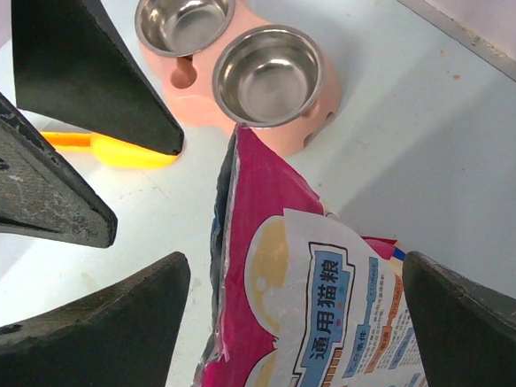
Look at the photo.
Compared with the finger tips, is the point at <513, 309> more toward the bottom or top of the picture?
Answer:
bottom
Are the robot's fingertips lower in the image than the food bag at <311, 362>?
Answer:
no
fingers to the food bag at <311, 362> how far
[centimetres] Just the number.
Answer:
6.7
